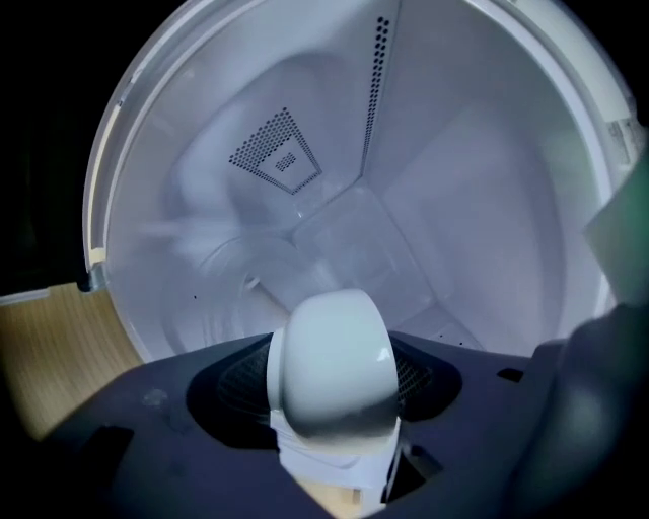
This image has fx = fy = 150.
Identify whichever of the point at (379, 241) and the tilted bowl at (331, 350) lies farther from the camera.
The point at (379, 241)
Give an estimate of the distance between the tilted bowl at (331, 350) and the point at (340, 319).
~15 mm
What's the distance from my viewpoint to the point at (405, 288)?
~268 mm
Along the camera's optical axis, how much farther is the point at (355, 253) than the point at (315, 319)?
~198 mm
